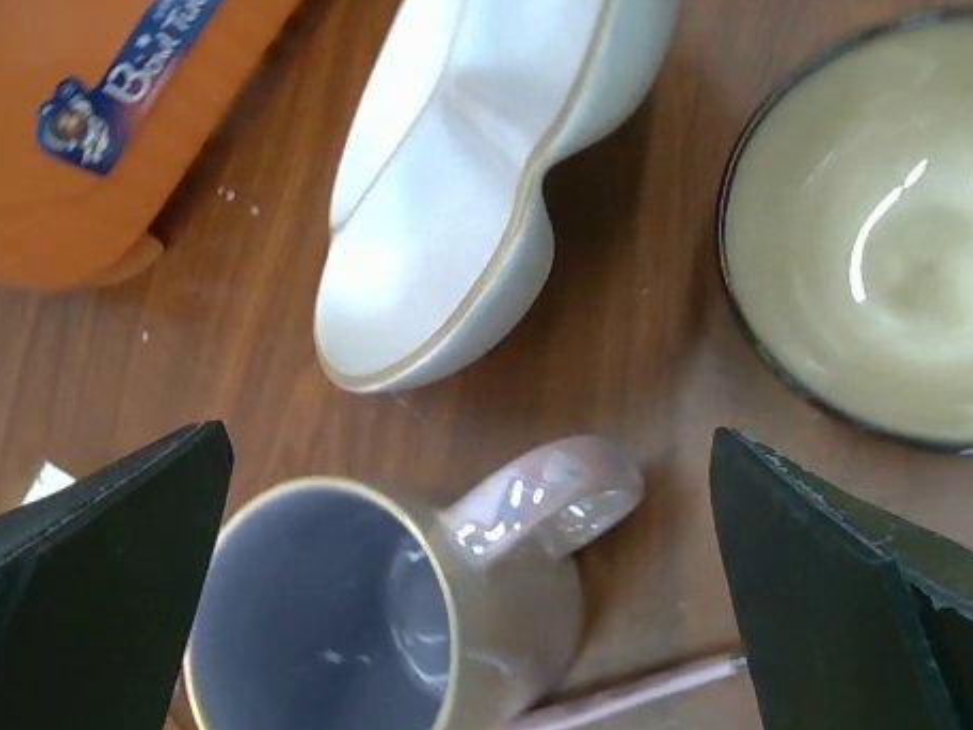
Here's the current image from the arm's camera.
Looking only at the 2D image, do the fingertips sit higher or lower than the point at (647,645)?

Higher

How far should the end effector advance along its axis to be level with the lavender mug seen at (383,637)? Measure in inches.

Around 1.3 in

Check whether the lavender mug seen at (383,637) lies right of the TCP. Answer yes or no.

No

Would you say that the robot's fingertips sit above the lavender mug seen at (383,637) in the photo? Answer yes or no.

Yes

